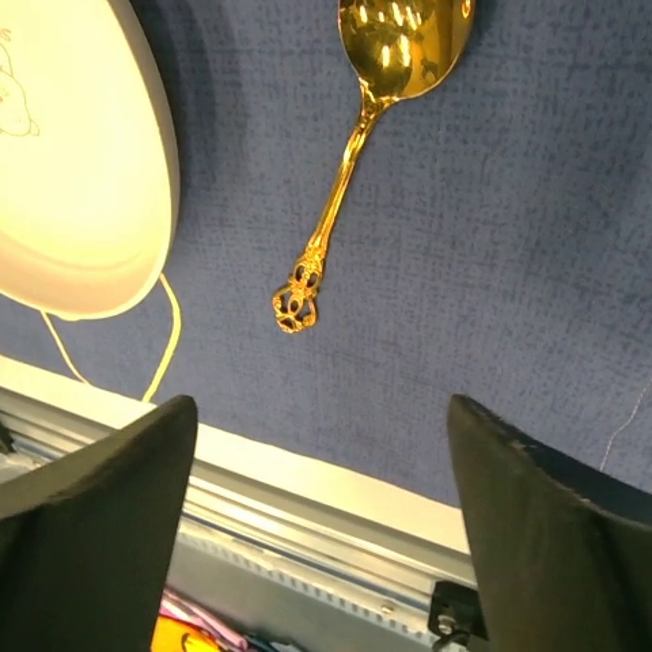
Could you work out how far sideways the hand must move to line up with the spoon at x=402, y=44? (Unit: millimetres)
22 mm to the right
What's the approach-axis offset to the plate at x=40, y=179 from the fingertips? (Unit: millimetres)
~120 mm
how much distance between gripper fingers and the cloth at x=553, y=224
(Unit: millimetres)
~85 mm
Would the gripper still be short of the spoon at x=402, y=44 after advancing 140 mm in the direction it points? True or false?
false
